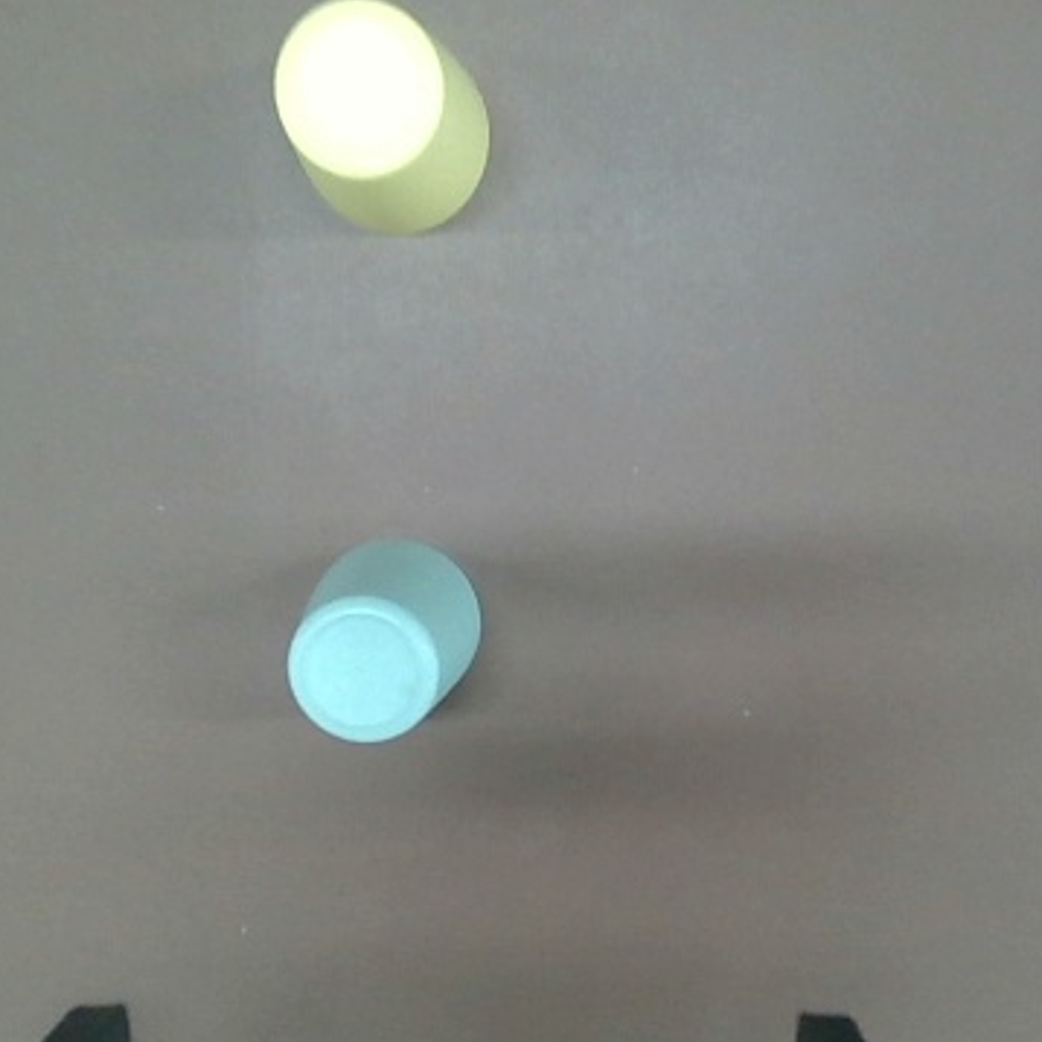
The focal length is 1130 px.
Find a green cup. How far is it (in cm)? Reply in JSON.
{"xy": [385, 641], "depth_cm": 40.9}
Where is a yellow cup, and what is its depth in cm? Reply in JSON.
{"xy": [379, 112], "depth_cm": 36.9}
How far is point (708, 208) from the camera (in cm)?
45.1
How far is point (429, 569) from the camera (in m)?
0.463
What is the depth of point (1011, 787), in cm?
50.3
